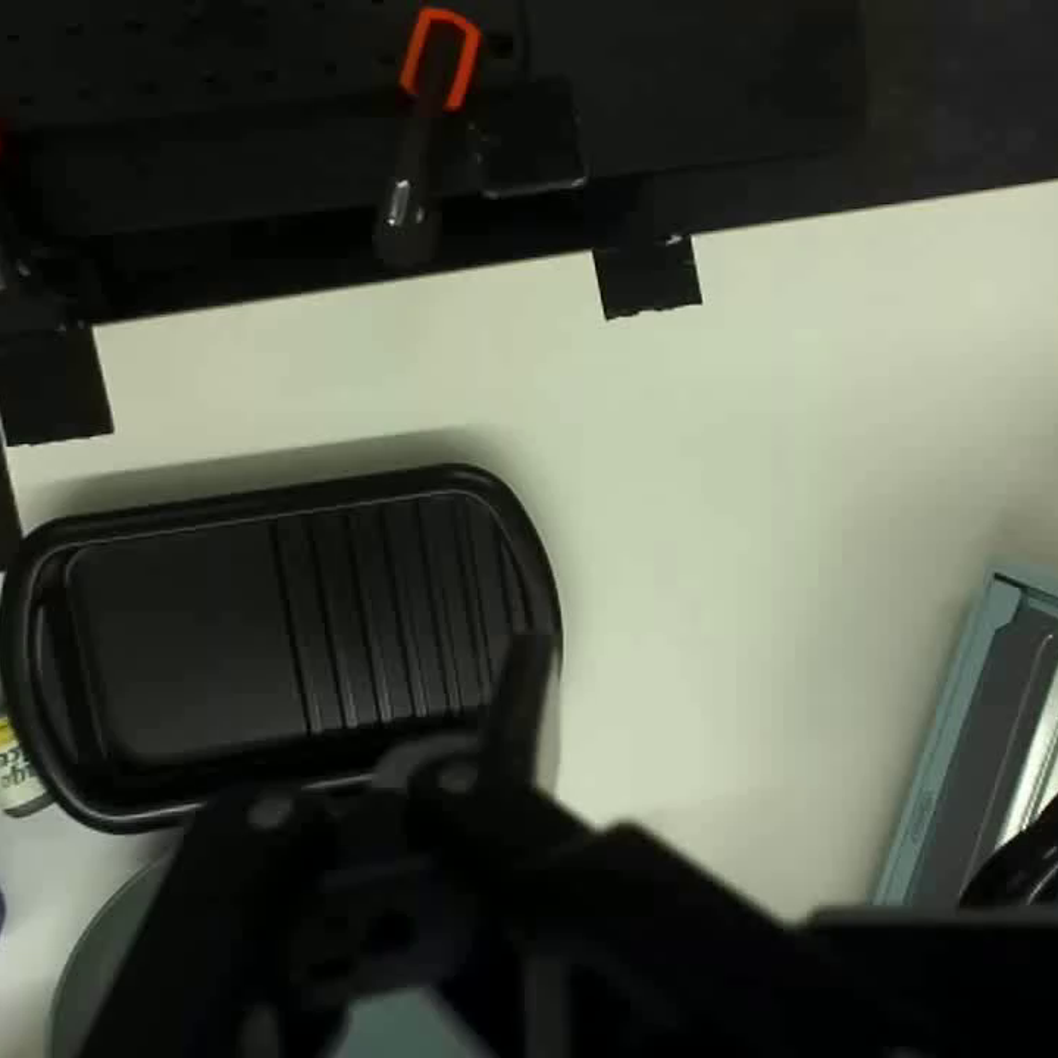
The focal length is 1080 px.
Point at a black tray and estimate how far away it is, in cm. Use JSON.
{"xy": [254, 634], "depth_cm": 53.8}
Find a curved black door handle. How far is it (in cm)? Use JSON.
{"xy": [1024, 872], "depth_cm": 40.3}
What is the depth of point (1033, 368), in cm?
56.8
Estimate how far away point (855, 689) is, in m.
0.582
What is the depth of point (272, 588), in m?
0.536
